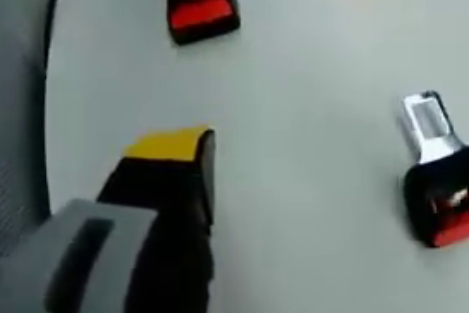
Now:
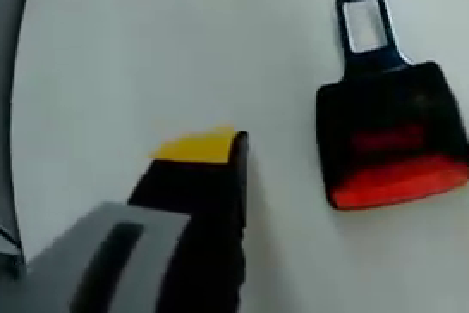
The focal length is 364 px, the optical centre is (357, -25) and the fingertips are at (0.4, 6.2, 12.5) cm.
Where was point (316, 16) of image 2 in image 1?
[381, 114]
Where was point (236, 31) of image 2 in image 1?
[312, 128]
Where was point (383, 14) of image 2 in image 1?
[443, 110]
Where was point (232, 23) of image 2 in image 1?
[307, 121]
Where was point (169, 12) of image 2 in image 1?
[240, 111]
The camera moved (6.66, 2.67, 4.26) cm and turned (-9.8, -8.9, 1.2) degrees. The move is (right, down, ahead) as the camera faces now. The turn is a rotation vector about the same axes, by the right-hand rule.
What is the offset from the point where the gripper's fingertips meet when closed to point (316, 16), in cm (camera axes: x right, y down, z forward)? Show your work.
Same point in image 1: (381, 114)
Lens distortion: small
Corrected for the turn = (381, 114) rotated by (9.8, 8.9, -1.2) degrees = (439, 47)
Shift in x = 439 − 316 = 123 px
Pixels from centre = 439 − 357 = 82 px
Depth = (focal length × move right − pixels from centre × move ahead) / shift = (364 × 6.66 − 82 × 4.26) / 123 = (2424.24 − 349.32) / 123 = 2074.92 / 123 = 16.9 cm
Right of the camera = (x − centre x) × depth / focal length = (316 − 357) × 16.9 / 364 = -1.9 cm
Down from the camera = (y − centre y) × depth / focal length = (16 − (-25)) × 16.9 / 364 = 1.9 cm
From the fingertips = (right, down, depth) − fingertips = (-1.9, 1.9, 16.9) − (0.4, 6.2, 12.5) = (-2.3, -4.3, 4.4) cm
If I closed now, would that point be between the fingertips? no
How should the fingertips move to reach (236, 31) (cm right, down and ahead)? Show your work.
Same point in image 1: (312, 128)
Lens distortion: large, but it mostly cancels out here
Corrected for the turn = (312, 128) rotated by (9.8, 8.9, -1.2) degrees = (372, 59)
Shift in x = 372 − 236 = 136 px
Pixels from centre = 372 − 357 = 15 px
Depth = (focal length × move right − pixels from centre × move ahead) / shift = (364 × 6.66 − 15 × 4.26) / 136 = (2424.24 − 63.9) / 136 = 2360.34 / 136 = 17.4 cm
Right of the camera ≈ -6.1 cm
Down from the camera ≈ 2.8 cm
From the fingertips = (right, down, depth) − fingertips = (-6.1, 2.8, 17.4) − (0.4, 6.2, 12.5) = (-6.5, -3.4, 4.9) cm
If I closed now, would that point be between the fingertips? no
